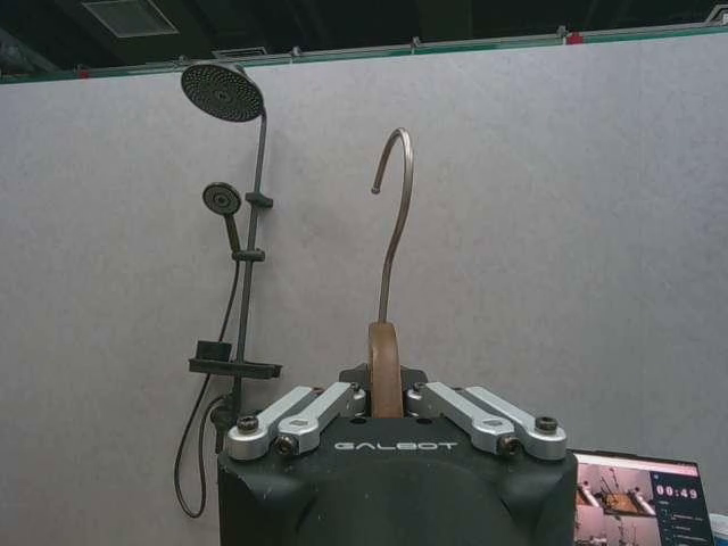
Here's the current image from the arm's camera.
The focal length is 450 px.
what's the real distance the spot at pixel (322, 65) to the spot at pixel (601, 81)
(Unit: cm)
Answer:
89.6 centimeters.
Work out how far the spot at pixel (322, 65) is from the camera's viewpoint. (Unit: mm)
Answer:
1531 millimeters.
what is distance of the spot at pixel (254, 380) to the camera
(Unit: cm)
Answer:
147.2 centimeters.
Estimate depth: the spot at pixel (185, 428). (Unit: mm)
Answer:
1484 millimeters.
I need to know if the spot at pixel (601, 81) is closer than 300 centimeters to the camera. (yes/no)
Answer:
Yes.
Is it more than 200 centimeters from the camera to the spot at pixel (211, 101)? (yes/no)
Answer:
No.
